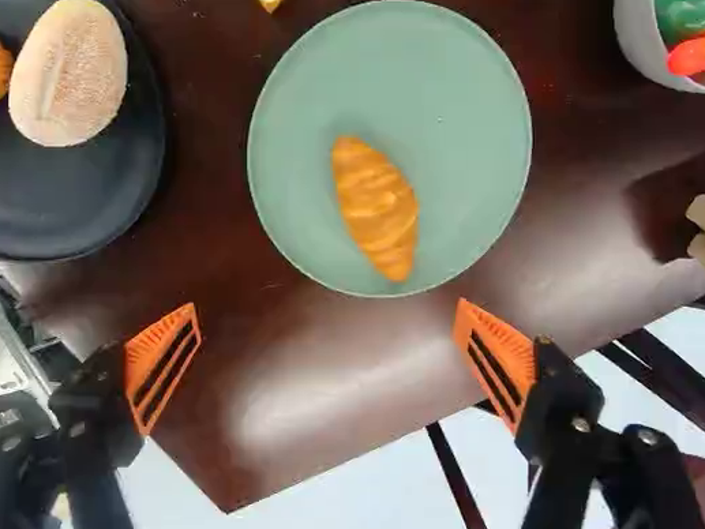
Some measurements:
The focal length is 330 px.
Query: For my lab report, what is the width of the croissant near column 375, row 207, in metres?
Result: 0.065 metres
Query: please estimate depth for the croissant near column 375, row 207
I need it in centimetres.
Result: 27.7 centimetres
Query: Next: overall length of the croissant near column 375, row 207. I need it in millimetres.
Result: 137 millimetres
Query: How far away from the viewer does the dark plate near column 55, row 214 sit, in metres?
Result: 0.297 metres
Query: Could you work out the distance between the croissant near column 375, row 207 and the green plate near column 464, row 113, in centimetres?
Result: 11.9 centimetres
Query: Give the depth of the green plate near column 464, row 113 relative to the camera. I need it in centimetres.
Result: 29.1 centimetres
